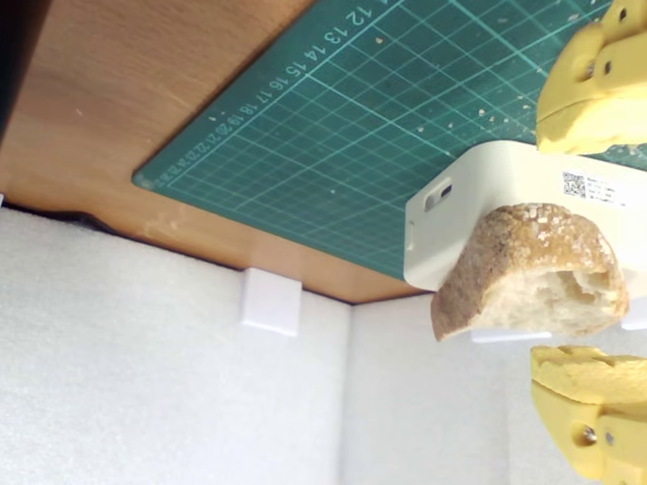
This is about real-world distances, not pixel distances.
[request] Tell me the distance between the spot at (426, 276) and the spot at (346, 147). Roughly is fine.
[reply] 10 centimetres
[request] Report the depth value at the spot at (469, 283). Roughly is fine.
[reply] 27 centimetres
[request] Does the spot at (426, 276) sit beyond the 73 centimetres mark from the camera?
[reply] No
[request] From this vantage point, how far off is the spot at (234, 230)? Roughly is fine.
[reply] 46 centimetres
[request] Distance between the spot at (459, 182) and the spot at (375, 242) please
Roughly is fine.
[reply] 15 centimetres
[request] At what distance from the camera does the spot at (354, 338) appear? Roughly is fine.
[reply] 64 centimetres
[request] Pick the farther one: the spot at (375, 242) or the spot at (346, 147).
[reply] The spot at (375, 242)
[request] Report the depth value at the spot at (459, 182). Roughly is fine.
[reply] 31 centimetres
